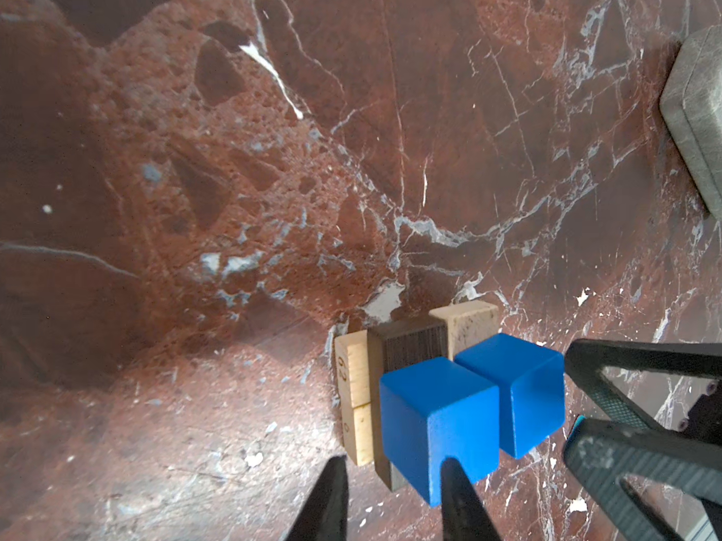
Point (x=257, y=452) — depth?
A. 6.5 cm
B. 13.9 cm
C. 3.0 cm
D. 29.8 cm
B.
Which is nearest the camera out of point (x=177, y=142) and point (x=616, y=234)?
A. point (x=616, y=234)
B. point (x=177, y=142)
B.
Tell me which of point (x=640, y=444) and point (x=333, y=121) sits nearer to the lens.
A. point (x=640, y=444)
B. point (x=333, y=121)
A.
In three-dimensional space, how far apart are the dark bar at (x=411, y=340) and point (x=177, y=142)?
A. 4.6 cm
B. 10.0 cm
B.
